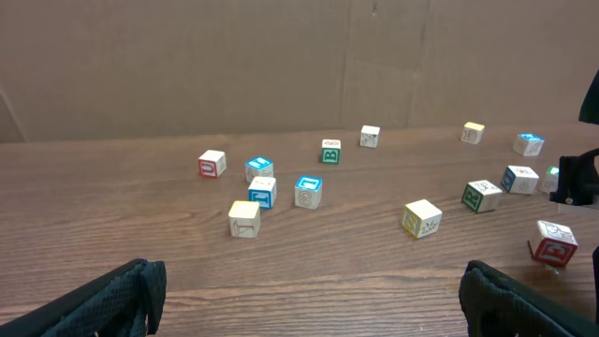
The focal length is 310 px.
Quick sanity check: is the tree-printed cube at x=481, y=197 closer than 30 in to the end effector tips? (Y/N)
Y
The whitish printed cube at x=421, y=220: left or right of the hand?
Right
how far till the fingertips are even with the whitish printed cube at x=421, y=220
20.9 cm
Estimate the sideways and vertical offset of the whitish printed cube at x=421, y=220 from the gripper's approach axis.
Right 13.6 cm; down 12.8 cm
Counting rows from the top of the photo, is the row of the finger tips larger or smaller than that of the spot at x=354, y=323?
Smaller
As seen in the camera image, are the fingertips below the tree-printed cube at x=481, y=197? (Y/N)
Y
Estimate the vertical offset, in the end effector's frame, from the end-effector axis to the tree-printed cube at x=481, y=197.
Down 12.9 cm
